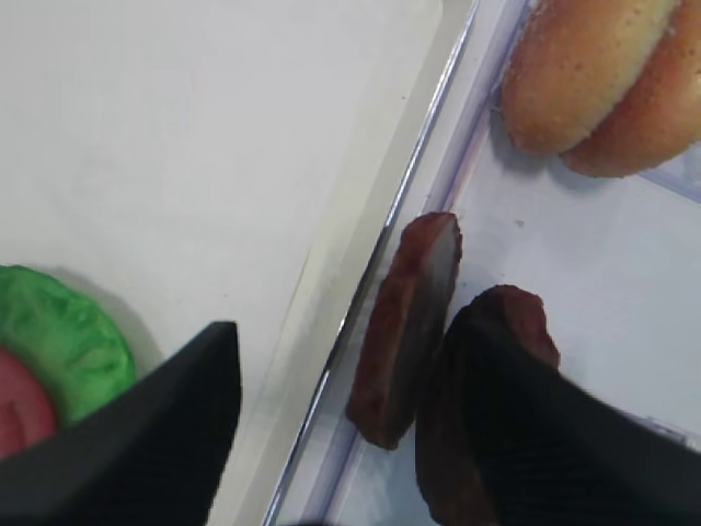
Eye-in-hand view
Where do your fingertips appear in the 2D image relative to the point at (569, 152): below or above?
The fingertips appear below the point at (569, 152) in the 2D image.
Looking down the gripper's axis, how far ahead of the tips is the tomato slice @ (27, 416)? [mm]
Approx. 61 millimetres.
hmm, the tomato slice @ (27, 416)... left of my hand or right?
For the tomato slice @ (27, 416), it's left.
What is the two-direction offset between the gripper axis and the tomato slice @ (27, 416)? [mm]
The gripper should go 121 millimetres to the left and 66 millimetres down.
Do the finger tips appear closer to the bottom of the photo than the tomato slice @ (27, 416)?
No.
